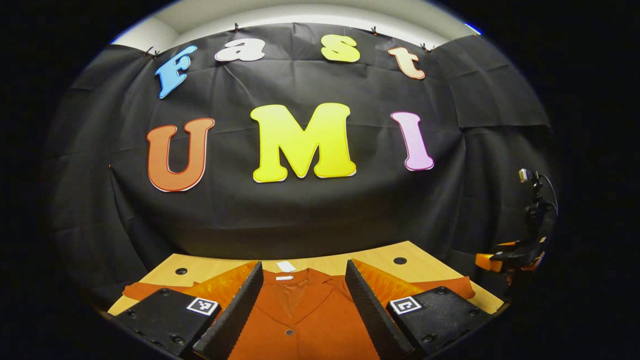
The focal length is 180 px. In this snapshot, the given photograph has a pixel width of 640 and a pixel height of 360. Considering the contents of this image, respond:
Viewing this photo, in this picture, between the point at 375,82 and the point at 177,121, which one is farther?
the point at 375,82

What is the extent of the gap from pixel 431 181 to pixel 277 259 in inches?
28.52

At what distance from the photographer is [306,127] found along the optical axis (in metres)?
0.544

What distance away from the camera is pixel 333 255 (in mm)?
608

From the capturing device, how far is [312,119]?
1.788 ft

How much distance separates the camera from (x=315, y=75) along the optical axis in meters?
0.549

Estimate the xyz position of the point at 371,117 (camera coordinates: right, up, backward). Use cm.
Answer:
(18.9, 25.6, -58.0)

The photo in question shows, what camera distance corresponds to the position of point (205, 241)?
1.696ft

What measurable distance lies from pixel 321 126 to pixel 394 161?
11.67 inches

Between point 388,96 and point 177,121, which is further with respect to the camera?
point 388,96

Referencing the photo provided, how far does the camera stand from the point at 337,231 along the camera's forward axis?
2.003ft

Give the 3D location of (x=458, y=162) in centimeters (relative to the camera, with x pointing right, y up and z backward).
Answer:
(64.8, 10.5, -63.3)

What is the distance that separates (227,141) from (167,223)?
0.435m

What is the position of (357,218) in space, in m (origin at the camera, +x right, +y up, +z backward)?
(0.137, -0.159, -0.619)

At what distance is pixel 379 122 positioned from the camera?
585 millimetres

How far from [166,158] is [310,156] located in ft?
1.743

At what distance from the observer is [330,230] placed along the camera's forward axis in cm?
60.5

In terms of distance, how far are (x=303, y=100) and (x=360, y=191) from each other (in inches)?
15.86

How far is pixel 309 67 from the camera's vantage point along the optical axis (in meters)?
0.545

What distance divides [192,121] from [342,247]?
769 mm
